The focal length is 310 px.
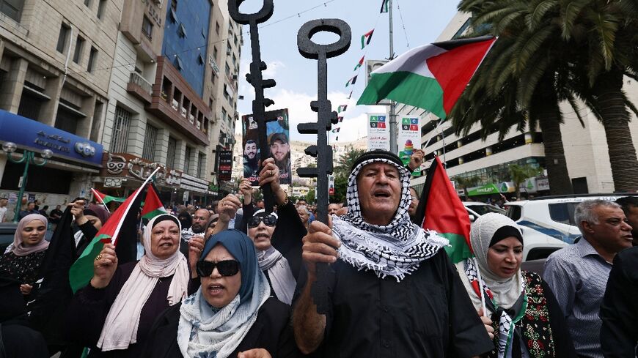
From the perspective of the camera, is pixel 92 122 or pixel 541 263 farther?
pixel 92 122

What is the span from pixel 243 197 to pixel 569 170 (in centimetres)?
3657

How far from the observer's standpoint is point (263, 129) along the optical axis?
5.78ft

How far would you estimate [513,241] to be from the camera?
215cm

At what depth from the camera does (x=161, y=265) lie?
267 centimetres

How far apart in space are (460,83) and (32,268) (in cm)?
491

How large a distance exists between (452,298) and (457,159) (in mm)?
47384

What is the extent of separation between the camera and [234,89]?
41.9 meters

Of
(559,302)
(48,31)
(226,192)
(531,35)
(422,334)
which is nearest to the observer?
(422,334)

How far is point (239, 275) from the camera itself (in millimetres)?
1879

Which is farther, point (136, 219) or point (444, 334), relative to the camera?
point (136, 219)

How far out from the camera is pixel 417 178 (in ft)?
178

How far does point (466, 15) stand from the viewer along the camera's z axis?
37.8m

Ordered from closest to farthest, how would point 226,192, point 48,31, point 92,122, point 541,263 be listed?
point 541,263 → point 48,31 → point 92,122 → point 226,192

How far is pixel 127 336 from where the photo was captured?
228cm

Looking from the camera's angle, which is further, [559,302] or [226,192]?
[226,192]

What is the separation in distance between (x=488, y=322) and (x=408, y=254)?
0.76 meters

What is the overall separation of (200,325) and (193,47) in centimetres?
2883

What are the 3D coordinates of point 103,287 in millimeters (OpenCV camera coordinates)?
(-1643, 829, 2391)

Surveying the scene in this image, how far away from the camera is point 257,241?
2.83 metres

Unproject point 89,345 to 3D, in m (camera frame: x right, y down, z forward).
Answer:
(-1.71, 1.25, 2.33)

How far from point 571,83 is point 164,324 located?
52.1 feet

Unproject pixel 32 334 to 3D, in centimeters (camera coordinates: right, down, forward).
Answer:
(-179, 98, 196)
